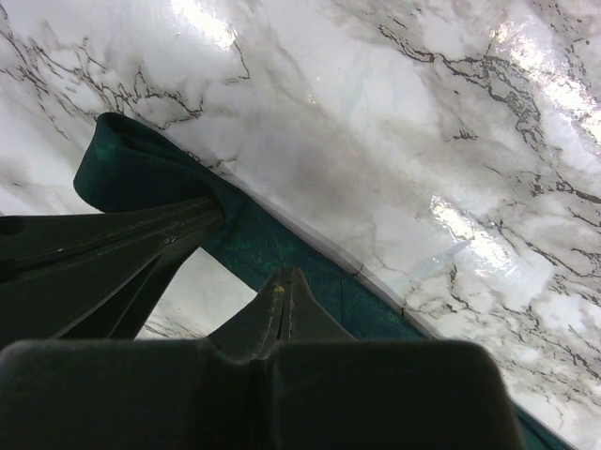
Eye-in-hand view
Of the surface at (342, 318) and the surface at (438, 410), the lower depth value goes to the surface at (438, 410).
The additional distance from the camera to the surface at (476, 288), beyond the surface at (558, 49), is 2.1 in.
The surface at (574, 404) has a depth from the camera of 7.5 in.
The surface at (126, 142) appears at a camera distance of 5.9 in.
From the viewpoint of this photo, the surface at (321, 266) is 6.9 in away.
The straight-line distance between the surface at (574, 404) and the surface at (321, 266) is 6.0 in.
